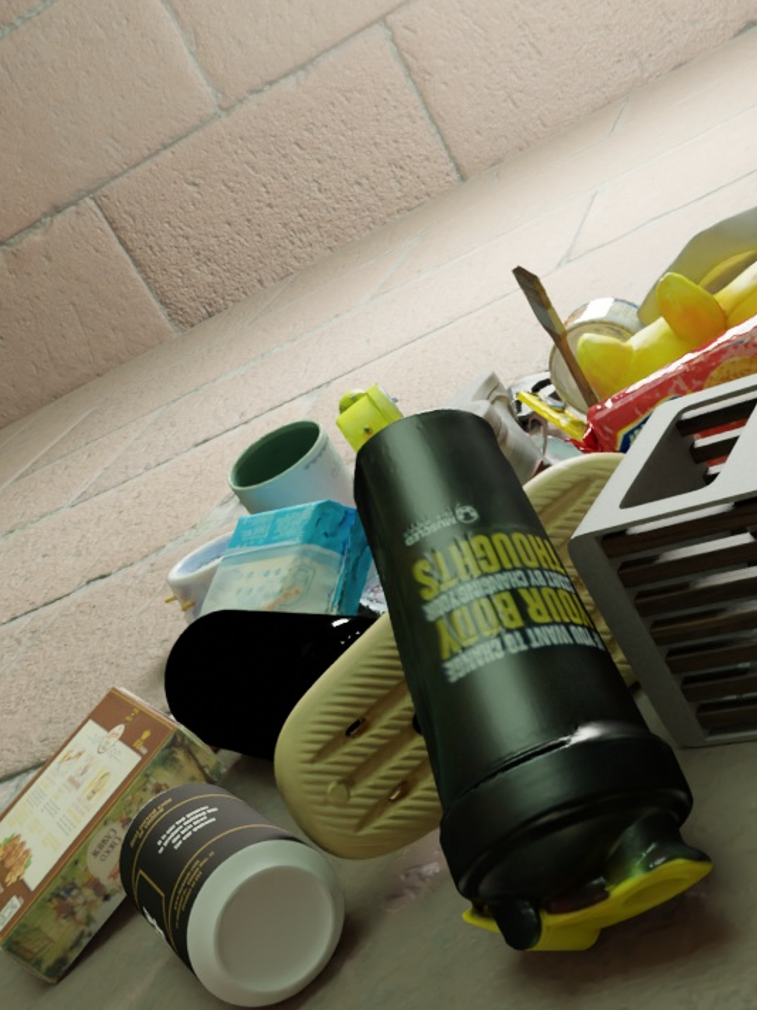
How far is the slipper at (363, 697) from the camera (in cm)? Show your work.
Opposite edges: (273, 769), (621, 454)
Physical span parallel to the image plane ≈ 23.0 cm
Span in pixels = sqrt((621 - 273)^2 + (769 - 454)^2) = 469 px
Focal length ≈ 1300 px
Depth = focal length * physical span / span in pixels = 1300 * 23.0 / 469 = 63.8 cm
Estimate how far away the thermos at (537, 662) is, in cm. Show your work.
Opposite edges: (397, 420), (609, 925)
Physical span parallel to the image plane ≈ 22.1 cm
Span in pixels = sqrt((609 - 397)^2 + (925 - 420)^2) = 548 px
Depth = focal length * physical span / span in pixels = 1300 * 22.1 / 548 = 52.4 cm
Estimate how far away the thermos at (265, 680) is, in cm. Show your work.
Opposite edges: (193, 621), (385, 620)
Physical span parallel to the image plane ≈ 10.7 cm
Span in pixels = sqrt((385 - 193)^2 + (621 - 620)^2) = 192 px
Depth = focal length * physical span / span in pixels = 1300 * 10.7 / 192 = 72.4 cm
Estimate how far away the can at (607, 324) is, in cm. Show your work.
Opposite edges: (630, 300), (561, 400)
Physical span parallel to the image plane ≈ 9.1 cm
Span in pixels = sqrt((630 - 561)^2 + (400 - 300)^2) = 121 px
Depth = focal length * physical span / span in pixels = 1300 * 9.1 / 121 = 97.8 cm
